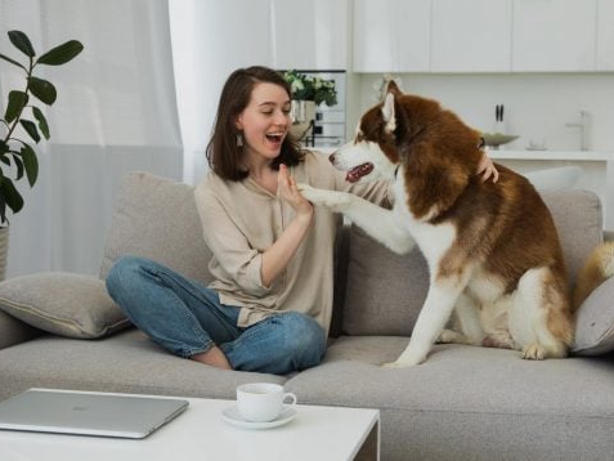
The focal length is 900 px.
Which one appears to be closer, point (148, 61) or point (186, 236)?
point (186, 236)

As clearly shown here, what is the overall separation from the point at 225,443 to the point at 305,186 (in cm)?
101

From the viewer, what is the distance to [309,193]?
2.30m

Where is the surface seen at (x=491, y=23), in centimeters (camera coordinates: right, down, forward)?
(121, -136, 586)

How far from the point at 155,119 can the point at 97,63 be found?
0.61 m

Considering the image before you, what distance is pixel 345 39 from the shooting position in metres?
5.96

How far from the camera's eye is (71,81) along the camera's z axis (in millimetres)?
4118

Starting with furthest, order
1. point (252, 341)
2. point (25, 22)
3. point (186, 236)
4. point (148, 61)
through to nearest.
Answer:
point (148, 61) > point (25, 22) > point (186, 236) > point (252, 341)

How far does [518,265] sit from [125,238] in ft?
3.69

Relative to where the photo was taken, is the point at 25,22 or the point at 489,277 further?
the point at 25,22

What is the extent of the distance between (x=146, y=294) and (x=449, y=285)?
74 cm

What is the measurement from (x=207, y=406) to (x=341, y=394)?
0.39m

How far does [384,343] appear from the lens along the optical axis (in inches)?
94.4

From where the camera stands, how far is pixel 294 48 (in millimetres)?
5959

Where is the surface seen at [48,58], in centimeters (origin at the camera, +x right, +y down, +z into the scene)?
(-86, -57, 300)

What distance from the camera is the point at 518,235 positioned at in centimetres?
222

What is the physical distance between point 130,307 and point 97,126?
230cm

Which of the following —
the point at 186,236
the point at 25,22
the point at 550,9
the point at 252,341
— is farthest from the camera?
the point at 550,9

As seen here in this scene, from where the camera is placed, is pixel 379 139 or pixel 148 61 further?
pixel 148 61

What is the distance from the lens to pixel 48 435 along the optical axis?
4.85ft

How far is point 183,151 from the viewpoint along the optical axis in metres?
5.26

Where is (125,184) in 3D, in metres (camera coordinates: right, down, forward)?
(-0.54, -0.14, 2.70)

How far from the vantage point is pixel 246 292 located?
237cm
